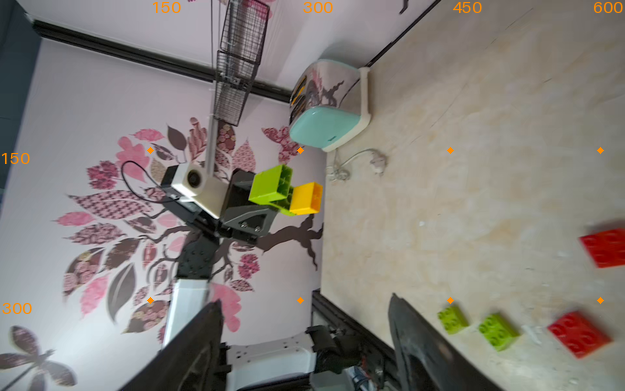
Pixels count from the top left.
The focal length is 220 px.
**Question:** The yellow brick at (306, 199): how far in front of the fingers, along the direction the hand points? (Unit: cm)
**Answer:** About 16.1 centimetres

